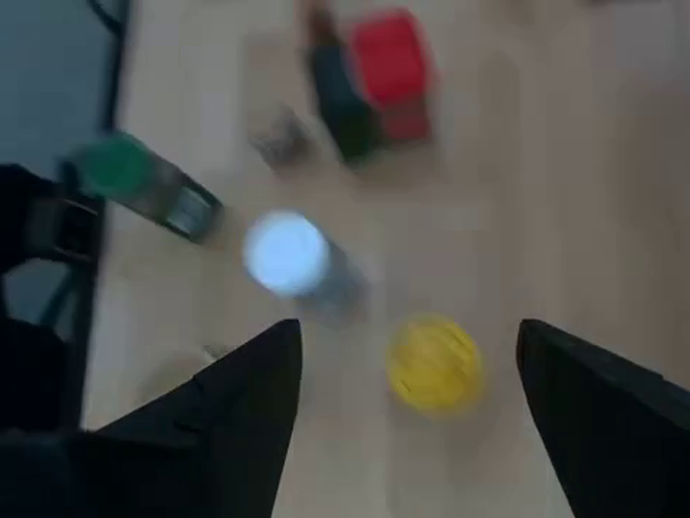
For this image, is the camera closer to pixel (495,183) or not, when compared with pixel (204,105)?

yep

For this image, is the camera closer to pixel (500,416) or not, when compared with pixel (164,305)?

yep

Depth estimate for pixel (403,458), please. Use cm.

32.4cm

How far do you reckon pixel (204,105) is from pixel (423,199), in cm?

22.1cm

What's the camera's distance to pixel (423,199), in cm?

36.6cm

please estimate depth for pixel (437,420)
Use cm.

32.5cm

